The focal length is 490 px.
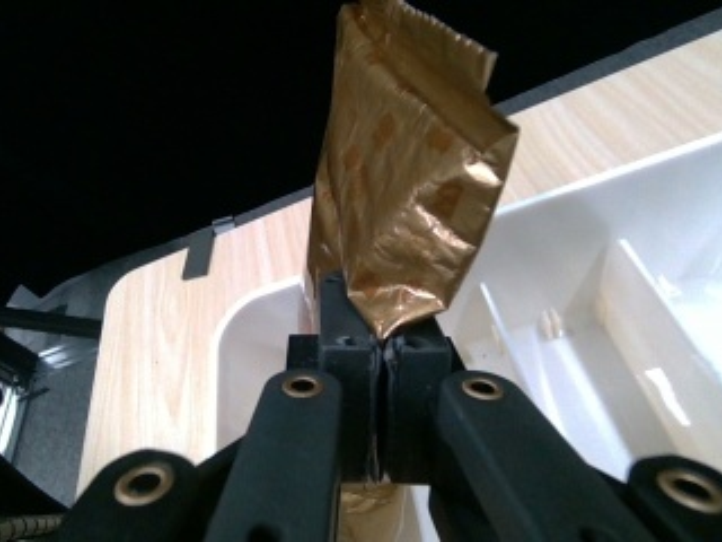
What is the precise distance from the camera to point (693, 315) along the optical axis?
242mm

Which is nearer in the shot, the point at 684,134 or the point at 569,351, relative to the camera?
the point at 569,351

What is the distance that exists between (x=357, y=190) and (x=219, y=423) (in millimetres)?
129

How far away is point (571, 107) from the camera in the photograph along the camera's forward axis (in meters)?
0.36

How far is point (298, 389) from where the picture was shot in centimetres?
7.2

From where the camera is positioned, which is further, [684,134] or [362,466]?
[684,134]

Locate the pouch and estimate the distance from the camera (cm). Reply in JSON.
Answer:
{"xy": [407, 179], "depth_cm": 8.1}

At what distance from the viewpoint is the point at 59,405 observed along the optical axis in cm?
120.8

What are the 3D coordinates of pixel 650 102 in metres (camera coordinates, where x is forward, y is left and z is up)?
(0.339, -0.189, 0.111)

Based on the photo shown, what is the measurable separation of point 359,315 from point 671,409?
18.0 cm

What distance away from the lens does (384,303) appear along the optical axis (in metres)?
0.09

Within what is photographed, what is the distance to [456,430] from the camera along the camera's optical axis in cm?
6.6

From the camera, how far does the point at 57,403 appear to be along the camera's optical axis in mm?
1213

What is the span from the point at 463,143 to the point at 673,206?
178 mm

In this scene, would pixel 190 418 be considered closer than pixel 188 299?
Yes

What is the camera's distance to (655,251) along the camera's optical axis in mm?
229

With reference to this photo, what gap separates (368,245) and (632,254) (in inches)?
6.34

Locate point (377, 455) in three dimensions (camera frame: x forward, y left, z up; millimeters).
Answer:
(84, -3, -31)
